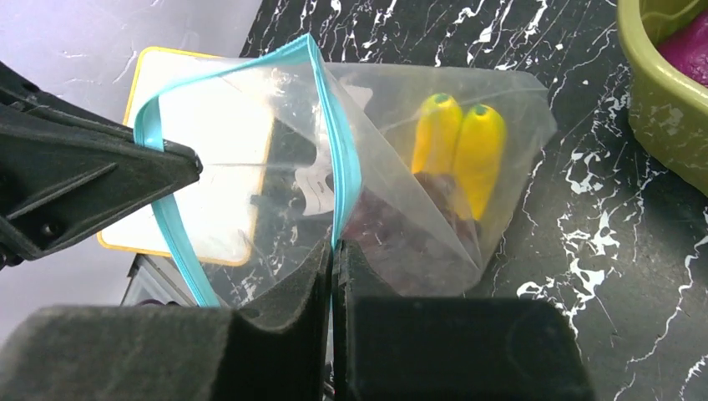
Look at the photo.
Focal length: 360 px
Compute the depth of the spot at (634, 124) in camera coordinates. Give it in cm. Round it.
Close to 30 cm.
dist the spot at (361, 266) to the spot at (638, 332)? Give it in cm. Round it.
Around 31 cm.
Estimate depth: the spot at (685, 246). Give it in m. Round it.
It's 0.29 m away.
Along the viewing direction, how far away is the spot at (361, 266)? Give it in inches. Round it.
Somewhere near 4 in.
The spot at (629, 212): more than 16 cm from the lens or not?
yep
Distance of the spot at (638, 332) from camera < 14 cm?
nope
